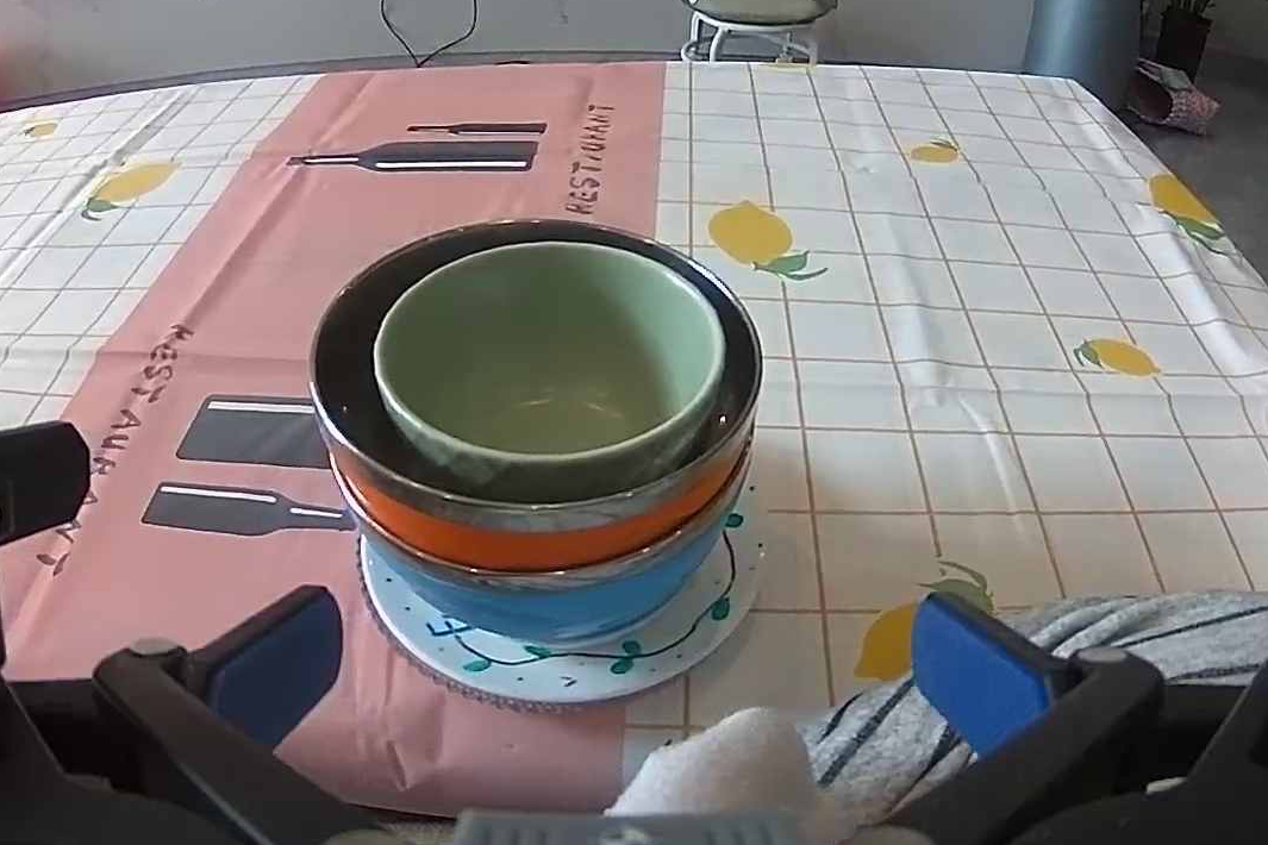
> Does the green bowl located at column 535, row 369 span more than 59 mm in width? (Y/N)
Y
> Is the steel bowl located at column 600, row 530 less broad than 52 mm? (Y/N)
N
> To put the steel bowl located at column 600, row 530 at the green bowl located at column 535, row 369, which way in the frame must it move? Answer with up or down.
Up
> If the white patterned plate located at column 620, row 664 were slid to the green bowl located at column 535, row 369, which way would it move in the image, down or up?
Up
